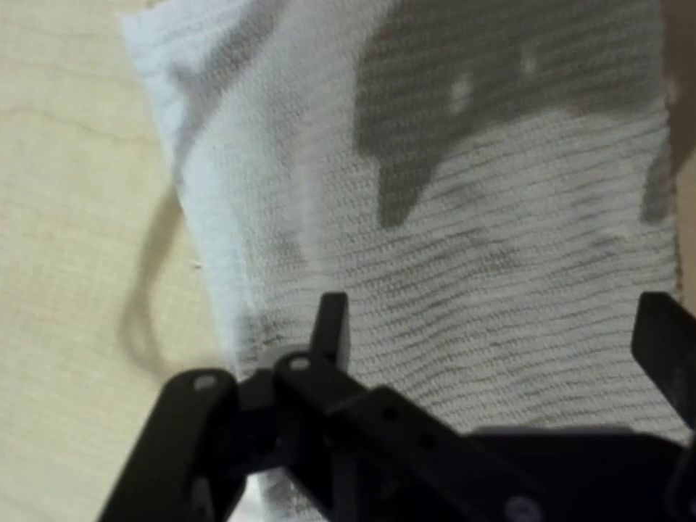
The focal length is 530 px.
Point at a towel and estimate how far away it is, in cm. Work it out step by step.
Pixel: (416, 147)
Edges: (185, 218), (673, 218)
Size in pixels = 673 - 185 = 488 px
Physical size ≈ 19.5 cm
Distance = focal length · physical size / size in pixels = 530 · 19.5 / 488 = 21.2 cm
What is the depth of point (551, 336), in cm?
22.0
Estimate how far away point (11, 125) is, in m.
0.22
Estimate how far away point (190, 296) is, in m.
0.23
